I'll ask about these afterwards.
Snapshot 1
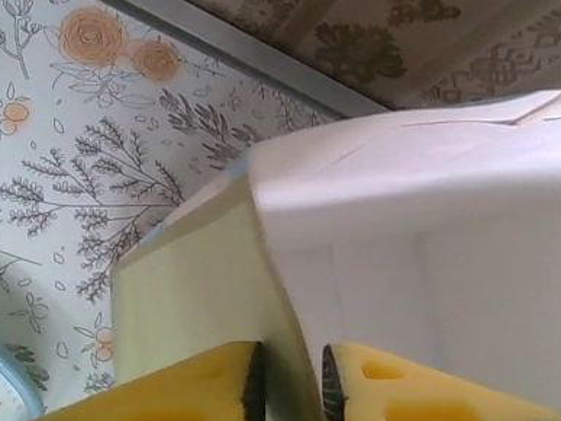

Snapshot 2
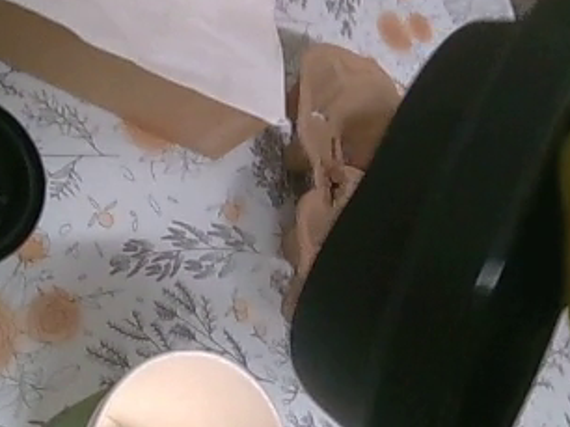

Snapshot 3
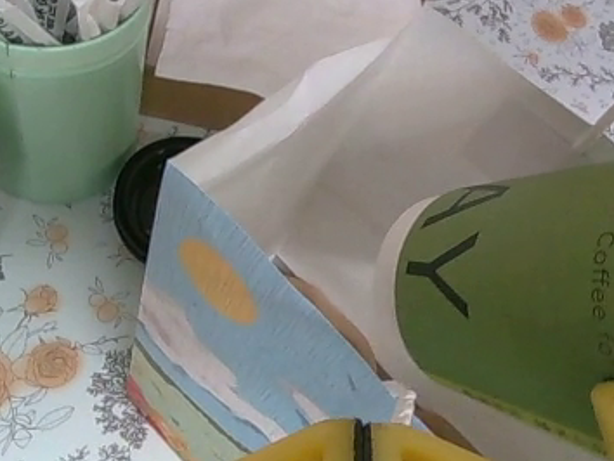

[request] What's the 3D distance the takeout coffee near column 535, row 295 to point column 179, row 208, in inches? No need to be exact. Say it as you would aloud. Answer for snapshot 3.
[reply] Four inches
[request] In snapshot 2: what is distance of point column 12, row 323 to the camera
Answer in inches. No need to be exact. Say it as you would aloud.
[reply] Fourteen inches
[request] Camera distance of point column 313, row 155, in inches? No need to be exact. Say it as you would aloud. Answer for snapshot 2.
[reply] Eighteen inches
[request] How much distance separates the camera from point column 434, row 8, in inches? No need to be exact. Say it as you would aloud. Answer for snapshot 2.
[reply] Twenty-eight inches
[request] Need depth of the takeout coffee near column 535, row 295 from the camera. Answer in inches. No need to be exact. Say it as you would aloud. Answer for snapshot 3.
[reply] Six inches
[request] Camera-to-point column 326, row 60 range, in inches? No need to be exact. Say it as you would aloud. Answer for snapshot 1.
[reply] Sixteen inches
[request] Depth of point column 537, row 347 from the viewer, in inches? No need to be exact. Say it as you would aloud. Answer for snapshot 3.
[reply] Six inches
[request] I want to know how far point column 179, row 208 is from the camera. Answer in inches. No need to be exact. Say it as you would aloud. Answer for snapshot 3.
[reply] Eight inches
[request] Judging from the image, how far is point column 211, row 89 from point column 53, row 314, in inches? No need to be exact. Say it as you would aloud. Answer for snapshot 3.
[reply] Seven inches
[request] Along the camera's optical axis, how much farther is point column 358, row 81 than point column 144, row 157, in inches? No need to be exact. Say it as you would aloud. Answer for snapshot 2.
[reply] Four inches
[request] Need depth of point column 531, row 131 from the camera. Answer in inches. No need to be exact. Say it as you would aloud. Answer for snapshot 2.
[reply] Three inches
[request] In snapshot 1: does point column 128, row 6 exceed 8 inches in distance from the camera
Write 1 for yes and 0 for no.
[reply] 1
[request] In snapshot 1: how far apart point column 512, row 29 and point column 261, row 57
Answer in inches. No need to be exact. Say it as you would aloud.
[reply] Six inches
